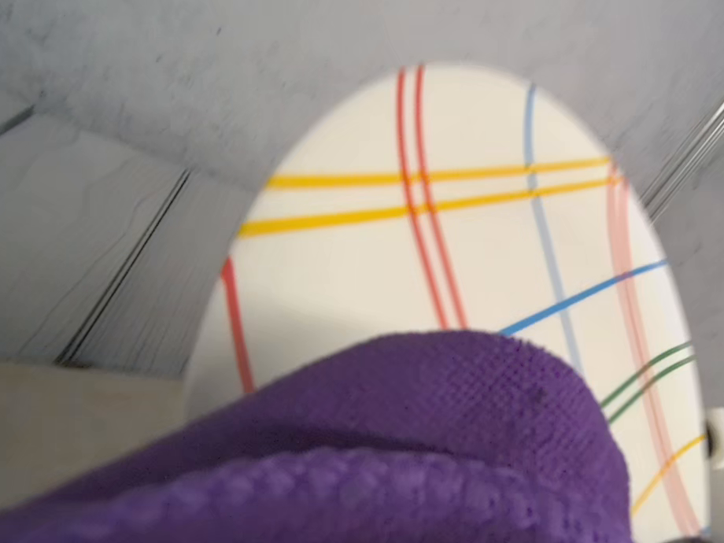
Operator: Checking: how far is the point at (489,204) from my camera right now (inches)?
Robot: 6.5 inches
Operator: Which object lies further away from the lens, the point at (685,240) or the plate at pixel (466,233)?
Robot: the point at (685,240)
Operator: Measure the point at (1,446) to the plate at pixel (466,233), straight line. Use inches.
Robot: 22.2 inches
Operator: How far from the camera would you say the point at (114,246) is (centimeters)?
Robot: 63.6 centimeters
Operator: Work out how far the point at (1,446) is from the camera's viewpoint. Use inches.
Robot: 22.4 inches
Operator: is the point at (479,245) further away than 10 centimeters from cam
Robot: yes
